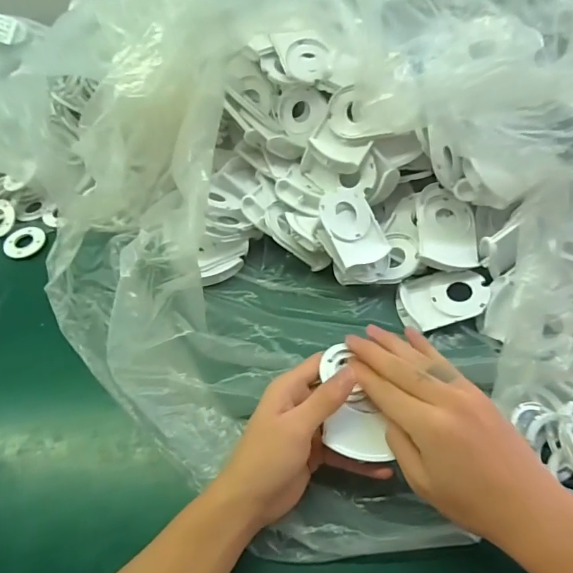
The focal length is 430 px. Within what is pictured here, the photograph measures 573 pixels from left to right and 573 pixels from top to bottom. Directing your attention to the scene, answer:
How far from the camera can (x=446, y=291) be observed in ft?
1.367

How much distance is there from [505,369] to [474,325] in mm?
62

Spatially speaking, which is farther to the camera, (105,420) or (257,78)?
(257,78)

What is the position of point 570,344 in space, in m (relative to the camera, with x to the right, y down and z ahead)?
(0.238, 0.049, 0.361)

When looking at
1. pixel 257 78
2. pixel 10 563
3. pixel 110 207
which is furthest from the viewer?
pixel 257 78

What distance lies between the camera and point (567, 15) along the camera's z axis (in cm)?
41.4

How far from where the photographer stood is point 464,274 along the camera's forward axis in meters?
0.422

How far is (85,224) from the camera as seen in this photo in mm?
450

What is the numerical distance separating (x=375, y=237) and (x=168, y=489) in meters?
0.287

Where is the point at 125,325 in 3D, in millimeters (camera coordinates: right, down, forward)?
(-139, 34, 372)

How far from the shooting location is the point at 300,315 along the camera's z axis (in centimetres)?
42.8

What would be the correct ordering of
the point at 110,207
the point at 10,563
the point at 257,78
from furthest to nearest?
the point at 257,78, the point at 110,207, the point at 10,563

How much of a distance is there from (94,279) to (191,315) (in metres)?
0.150

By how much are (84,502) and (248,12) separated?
1.639 feet

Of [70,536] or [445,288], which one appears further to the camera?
[445,288]

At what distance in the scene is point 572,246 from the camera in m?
0.396

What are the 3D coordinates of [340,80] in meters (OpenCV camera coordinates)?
(0.056, -0.212, 0.444)

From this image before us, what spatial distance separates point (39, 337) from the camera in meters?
0.441

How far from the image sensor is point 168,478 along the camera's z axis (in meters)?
0.347

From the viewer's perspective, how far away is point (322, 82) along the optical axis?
0.462 m

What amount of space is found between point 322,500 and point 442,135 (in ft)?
1.099

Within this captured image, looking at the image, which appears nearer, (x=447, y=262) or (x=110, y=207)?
(x=447, y=262)

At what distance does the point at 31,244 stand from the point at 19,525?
0.294 meters
